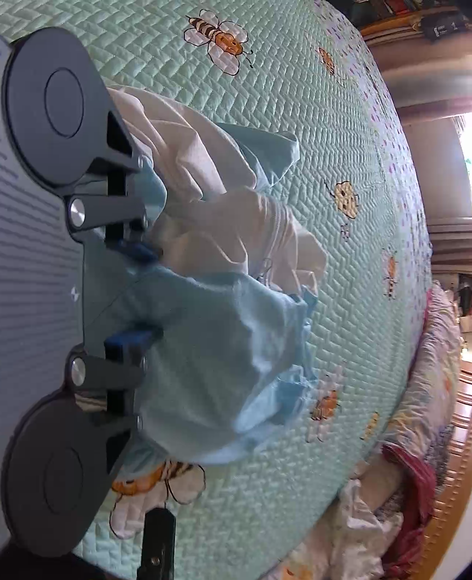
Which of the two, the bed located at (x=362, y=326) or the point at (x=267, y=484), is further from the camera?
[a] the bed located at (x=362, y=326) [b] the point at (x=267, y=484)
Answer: a
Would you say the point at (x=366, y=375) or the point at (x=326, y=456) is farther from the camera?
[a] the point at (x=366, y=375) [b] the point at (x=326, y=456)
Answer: a
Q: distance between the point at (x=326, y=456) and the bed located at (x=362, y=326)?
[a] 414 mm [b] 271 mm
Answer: b
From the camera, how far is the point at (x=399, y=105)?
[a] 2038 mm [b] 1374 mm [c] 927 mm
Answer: b
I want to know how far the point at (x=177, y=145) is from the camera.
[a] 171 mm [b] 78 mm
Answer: a
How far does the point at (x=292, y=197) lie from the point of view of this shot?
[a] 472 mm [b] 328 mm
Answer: b
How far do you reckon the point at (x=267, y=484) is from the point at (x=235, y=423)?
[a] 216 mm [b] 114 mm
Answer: a
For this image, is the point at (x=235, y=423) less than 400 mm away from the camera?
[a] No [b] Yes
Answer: b
